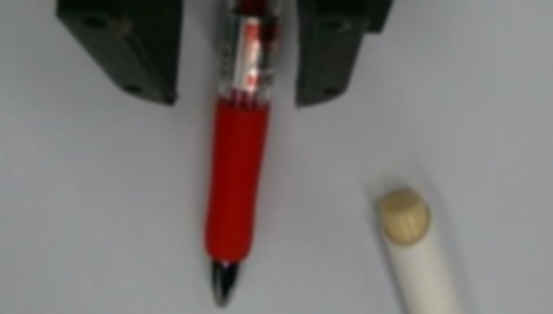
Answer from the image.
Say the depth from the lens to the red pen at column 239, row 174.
11.9 cm

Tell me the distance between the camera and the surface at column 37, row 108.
12.3 cm

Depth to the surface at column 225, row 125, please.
11.5 cm

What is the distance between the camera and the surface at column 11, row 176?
13.1 cm

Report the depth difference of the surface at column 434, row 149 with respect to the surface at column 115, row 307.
-2.3 cm

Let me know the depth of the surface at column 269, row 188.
12.9 cm

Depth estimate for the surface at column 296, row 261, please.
13.7 cm

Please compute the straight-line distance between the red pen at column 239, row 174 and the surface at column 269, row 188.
1.3 cm

